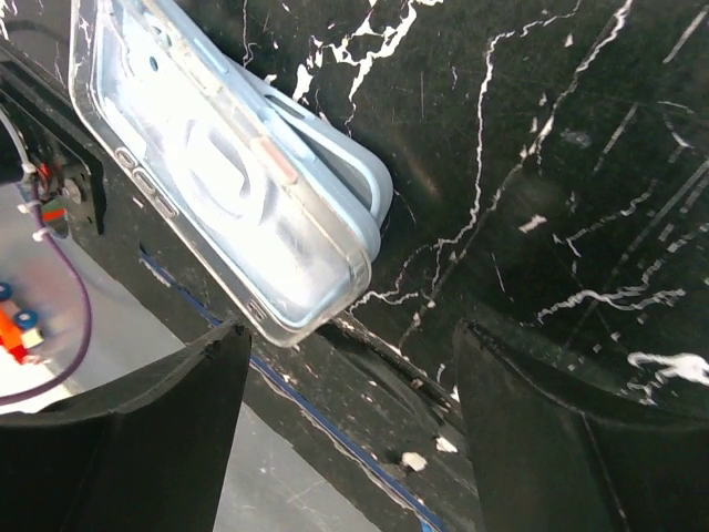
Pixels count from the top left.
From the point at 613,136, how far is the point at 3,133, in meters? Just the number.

0.386

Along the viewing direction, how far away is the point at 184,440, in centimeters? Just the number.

9.3

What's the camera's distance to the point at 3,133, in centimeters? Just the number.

31.3

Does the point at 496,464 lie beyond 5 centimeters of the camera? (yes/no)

yes

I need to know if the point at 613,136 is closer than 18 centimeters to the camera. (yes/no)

yes

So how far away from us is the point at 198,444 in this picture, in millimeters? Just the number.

102

